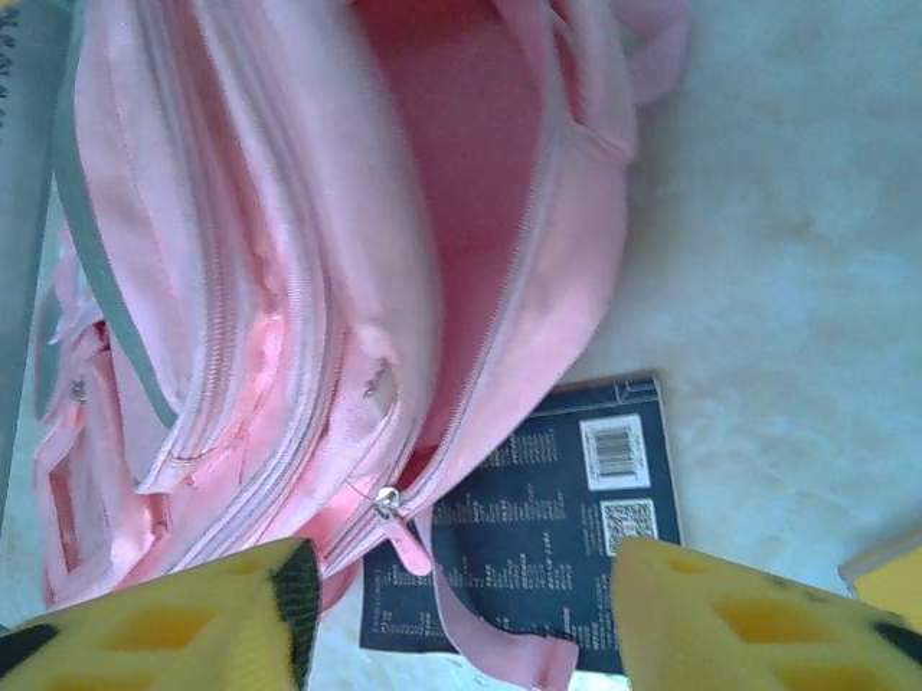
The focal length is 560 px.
How far must I translate sideways so my jaws align with the strap located at column 529, row 661? Tell me briefly.
That's 30 millimetres to the right.
Are the gripper fingertips closer than 260 millimetres to the backpack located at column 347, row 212?
yes
By how much should the gripper move forward to bring its tips level with the strap located at column 529, row 661? Tell me briefly.
Around 107 millimetres to go.
